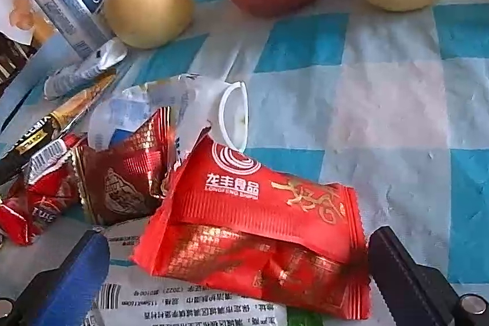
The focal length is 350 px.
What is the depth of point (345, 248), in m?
0.11
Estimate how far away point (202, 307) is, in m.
0.11
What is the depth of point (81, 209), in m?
0.20
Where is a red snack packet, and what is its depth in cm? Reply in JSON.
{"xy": [234, 225], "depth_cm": 10.4}
